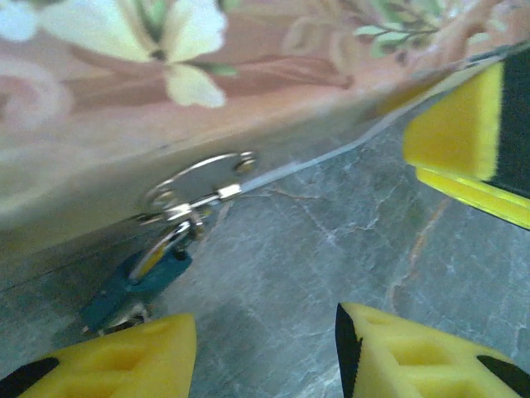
the depth move for the padlock at (x=137, y=285) to reach the pink box at (x=124, y=124), relative to the camera, is closer
The correct sideways move for the gripper to line up with the padlock at (x=137, y=285) is to the left.
To come in line with the gripper, the pink box at (x=124, y=124) has to travel across the image to the right.
